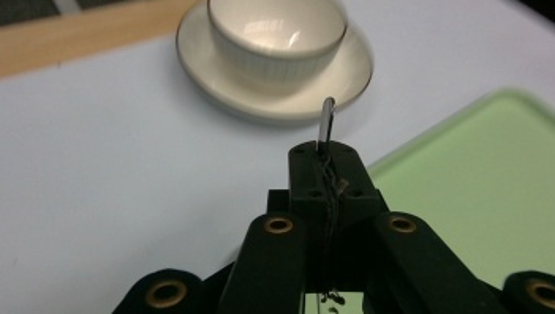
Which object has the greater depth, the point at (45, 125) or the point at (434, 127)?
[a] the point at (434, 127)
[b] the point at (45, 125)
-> a
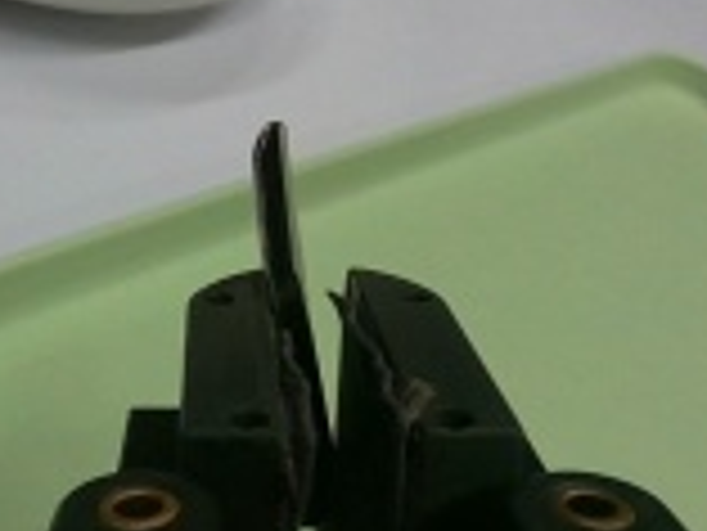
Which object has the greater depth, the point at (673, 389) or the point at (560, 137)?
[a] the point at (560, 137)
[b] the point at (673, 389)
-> a
